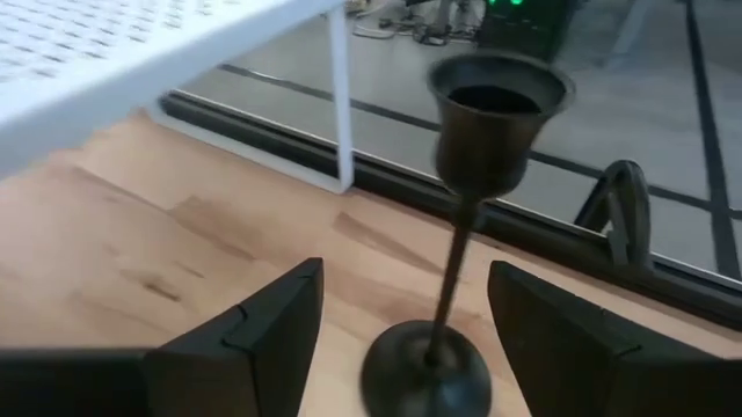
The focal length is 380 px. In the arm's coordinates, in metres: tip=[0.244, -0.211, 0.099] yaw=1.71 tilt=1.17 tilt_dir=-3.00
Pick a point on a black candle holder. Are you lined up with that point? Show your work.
Black candle holder: pixel (459, 220)
Spot straight below the gripper: (393, 409)
Offset right in the picture ≈ 0.017 m
Offset up in the picture ≈ 0.017 m
Picture right, in the arm's axes = (cos(yaw), sin(yaw)) = (cos(1.71), sin(1.71)) = (-0.139, 0.990)
Picture up, in the arm's axes = (-sin(yaw), cos(yaw)) = (-0.990, -0.139)
Move = offset right · picture right + offset up · picture up = 0.017 · (-0.139, 0.990) + 0.017 · (-0.990, -0.139) = (-0.019, 0.014) m
Target = tip + move = (0.244, -0.211) + (-0.019, 0.014) = (0.225, -0.197) m
Length of the move = √((-0.019)² + 0.014²) = 0.024 m
Lined up (within 0.02 m)? 0.024 ≥ 0.02, so no
